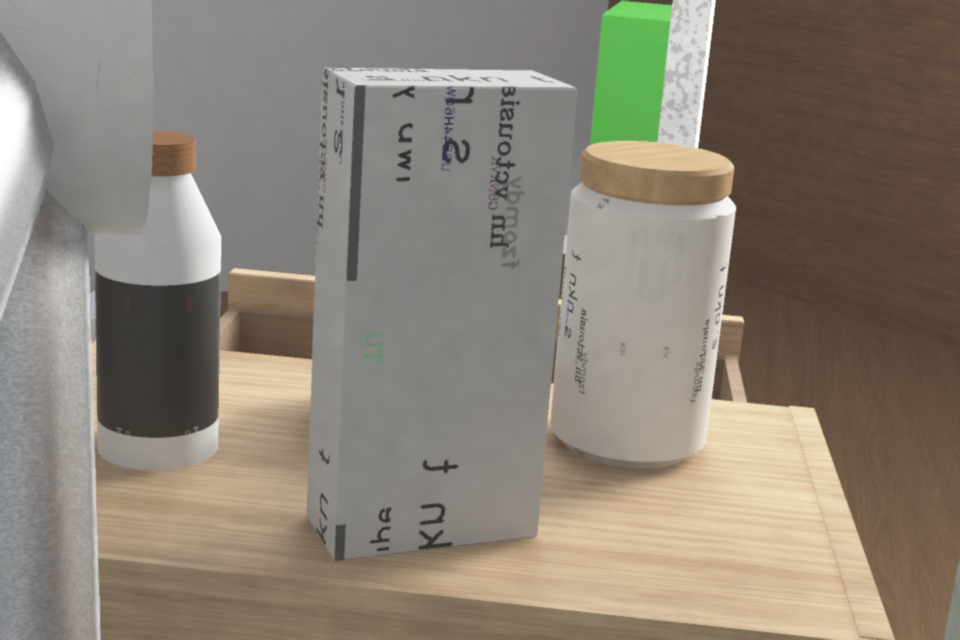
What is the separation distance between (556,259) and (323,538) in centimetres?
14.1

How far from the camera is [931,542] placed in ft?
10.31

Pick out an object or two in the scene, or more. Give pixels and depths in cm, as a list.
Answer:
- bottle [160,324]: 58.6 cm
- box [435,305]: 52.2 cm

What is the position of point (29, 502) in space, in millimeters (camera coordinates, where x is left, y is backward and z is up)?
(117, -371, -47)

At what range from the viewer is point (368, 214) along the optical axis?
501 millimetres

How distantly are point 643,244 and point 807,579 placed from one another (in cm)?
15.4

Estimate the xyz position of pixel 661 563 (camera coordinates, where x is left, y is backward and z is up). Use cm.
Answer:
(-7.1, -55.7, -9.5)

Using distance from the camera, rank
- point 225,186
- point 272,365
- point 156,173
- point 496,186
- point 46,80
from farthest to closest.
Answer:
1. point 225,186
2. point 272,365
3. point 156,173
4. point 496,186
5. point 46,80

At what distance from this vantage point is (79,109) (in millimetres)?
366

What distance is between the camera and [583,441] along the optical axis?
2.109ft

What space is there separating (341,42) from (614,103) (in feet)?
8.45

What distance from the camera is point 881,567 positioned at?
3.01 m

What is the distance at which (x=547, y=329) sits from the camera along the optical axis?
1.780 ft

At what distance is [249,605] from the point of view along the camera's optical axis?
0.53 metres

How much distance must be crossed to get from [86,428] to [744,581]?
271mm

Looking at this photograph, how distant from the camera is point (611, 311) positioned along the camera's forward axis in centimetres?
62.0

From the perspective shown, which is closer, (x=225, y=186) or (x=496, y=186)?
(x=496, y=186)

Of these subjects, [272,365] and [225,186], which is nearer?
[272,365]
